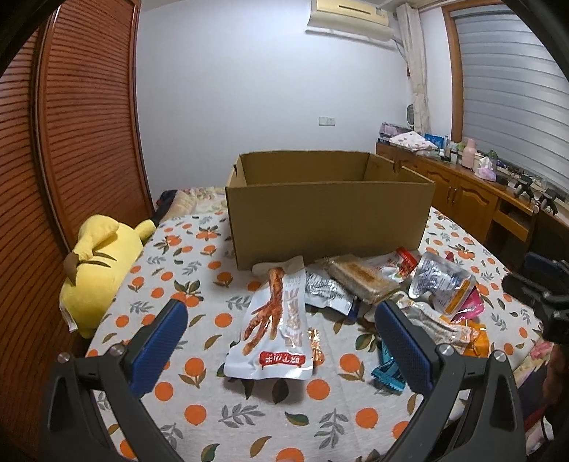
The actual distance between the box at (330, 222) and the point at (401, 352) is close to 225 mm.
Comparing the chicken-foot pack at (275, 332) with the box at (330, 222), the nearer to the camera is the chicken-foot pack.
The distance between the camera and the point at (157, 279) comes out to 292 mm.
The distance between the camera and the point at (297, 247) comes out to 305 mm.
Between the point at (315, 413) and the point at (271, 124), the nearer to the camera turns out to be the point at (315, 413).
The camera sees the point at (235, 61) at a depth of 1613 mm.
